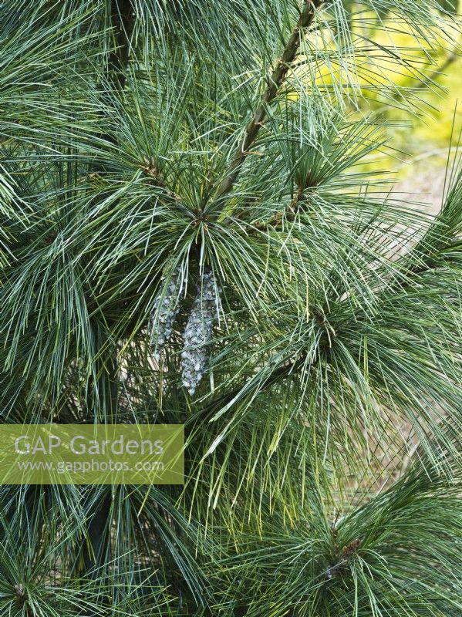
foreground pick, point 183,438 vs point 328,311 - Point 328,311
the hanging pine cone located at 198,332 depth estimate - 4.6 ft
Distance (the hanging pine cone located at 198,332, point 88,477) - 1.2 ft
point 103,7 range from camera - 5.0 ft
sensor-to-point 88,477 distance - 5.3 ft
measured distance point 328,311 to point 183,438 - 1.1 ft
